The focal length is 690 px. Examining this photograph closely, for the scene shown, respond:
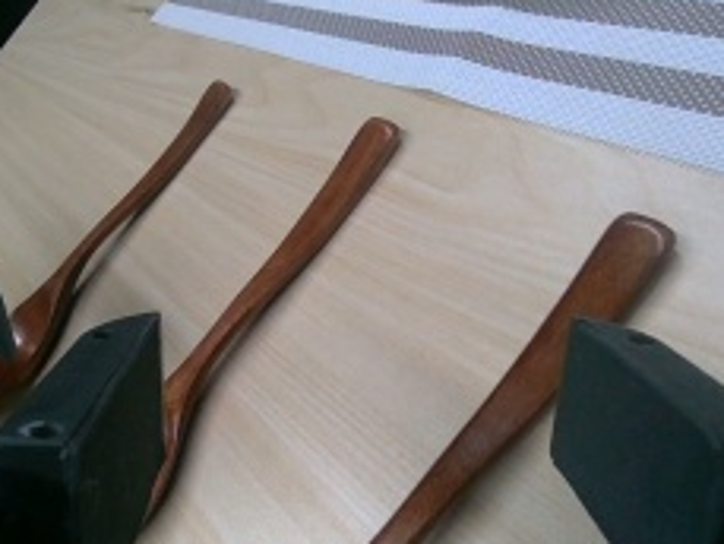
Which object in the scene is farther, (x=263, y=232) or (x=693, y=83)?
(x=263, y=232)

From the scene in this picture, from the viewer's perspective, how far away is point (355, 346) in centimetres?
20.3

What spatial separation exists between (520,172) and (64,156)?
26.6 centimetres

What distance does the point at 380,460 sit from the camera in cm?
18.0

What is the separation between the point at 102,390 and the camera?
0.075m

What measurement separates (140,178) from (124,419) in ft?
0.829

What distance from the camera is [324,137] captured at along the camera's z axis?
0.850 feet

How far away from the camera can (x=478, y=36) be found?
0.240 m

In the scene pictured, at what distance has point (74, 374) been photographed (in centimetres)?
7.8

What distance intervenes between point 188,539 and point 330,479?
5.1cm

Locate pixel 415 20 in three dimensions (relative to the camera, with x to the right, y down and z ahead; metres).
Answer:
(0.019, -0.093, 0.264)

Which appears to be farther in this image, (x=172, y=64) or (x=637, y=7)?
(x=172, y=64)

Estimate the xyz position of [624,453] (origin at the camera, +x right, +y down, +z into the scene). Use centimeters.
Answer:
(3.2, 2.2, 8.6)

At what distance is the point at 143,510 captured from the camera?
0.086 m

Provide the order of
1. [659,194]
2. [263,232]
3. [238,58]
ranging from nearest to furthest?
[659,194] < [263,232] < [238,58]

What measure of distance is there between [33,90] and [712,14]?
40.0cm

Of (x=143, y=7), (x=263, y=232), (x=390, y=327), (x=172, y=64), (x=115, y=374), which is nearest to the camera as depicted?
(x=115, y=374)

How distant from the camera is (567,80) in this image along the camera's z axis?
213 mm

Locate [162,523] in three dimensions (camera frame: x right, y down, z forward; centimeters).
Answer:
(-6.2, 7.9, 20.6)

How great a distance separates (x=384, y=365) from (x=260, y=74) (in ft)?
0.540

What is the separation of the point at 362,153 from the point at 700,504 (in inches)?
6.99

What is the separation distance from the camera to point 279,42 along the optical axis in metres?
0.308

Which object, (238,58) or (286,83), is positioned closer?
(286,83)
